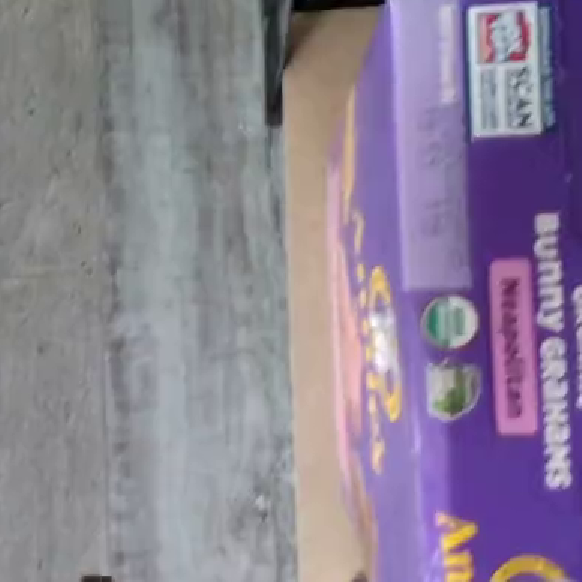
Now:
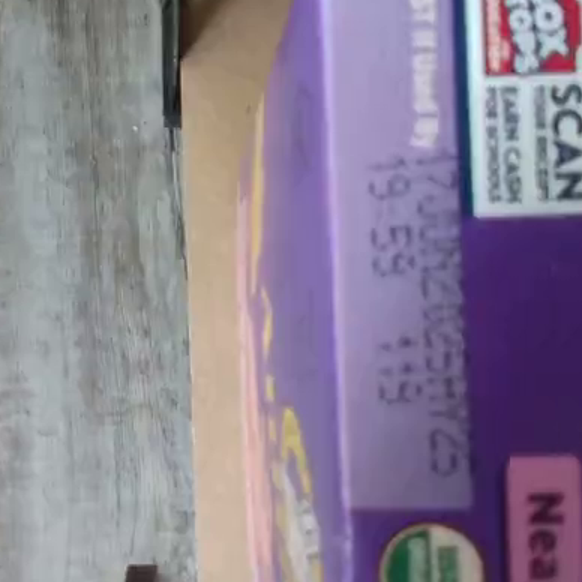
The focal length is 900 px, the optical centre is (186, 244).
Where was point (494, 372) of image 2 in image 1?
[483, 217]
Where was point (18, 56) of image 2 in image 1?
[148, 71]
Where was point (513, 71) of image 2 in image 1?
[493, 61]
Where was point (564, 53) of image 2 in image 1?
[521, 51]
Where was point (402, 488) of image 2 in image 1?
[435, 276]
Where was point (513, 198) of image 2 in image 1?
[494, 127]
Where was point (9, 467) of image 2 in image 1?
[140, 397]
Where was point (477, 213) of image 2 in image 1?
[475, 135]
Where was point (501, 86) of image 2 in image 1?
[487, 69]
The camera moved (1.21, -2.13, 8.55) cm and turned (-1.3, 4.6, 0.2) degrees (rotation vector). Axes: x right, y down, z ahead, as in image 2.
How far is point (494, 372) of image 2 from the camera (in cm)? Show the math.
In image 1: (483, 217)
Lens distortion: small
Corrected for the turn = (483, 217) rotated by (1.3, -4.6, -0.2) degrees = (405, 196)
Shift in y = 196 - 372 = -176 px
Pixels from centre = 196 - 244 = -48 px
Depth = (focal length · move down - pixels from centre · move ahead) / shift = (900 · (-2.13) - (-48) · 8.55) / (-176) = (-1917 - (-410.4)) / (-176) = -1506.6 / (-176) = 8.6 cm
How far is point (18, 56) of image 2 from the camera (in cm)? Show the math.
In image 1: (148, 71)
Lens distortion: small
Corrected for the turn = (148, 71) rotated by (1.3, -4.6, -0.2) degrees = (74, 49)
Shift in x = 74 - 18 = 56 px
Pixels from centre = 74 - 186 = -112 px
Depth = (focal length · move right - pixels from centre · move ahead) / shift = (900 · 1.21 - (-112) · 8.55) / 56 = (1089 - (-957.6)) / 56 = 2046.6 / 56 = 36.5 cm
